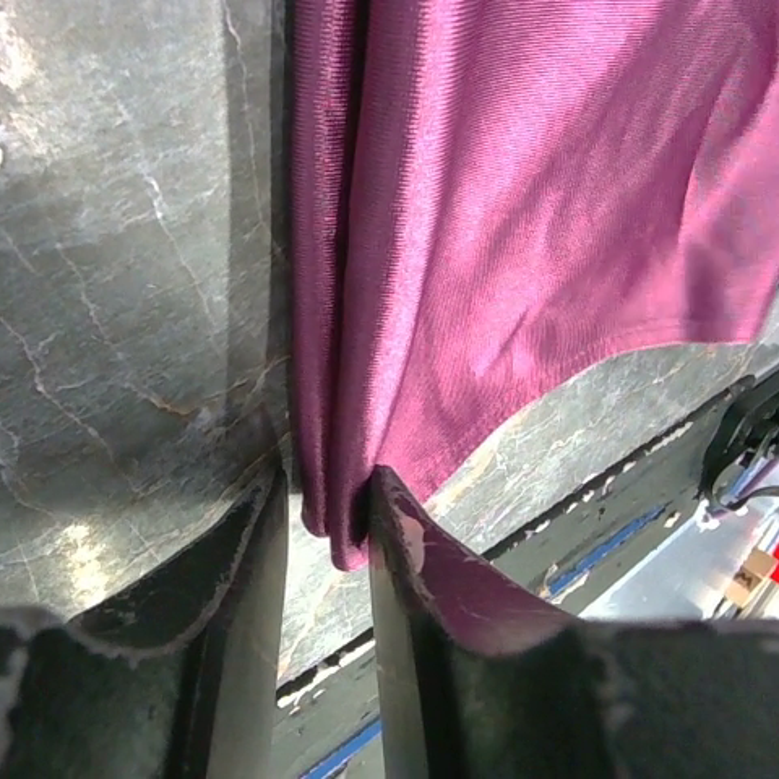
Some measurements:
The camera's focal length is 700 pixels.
From the wrist camera view, how far is the cloth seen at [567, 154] from the fingertips? Round it. Spell it out. Nine centimetres
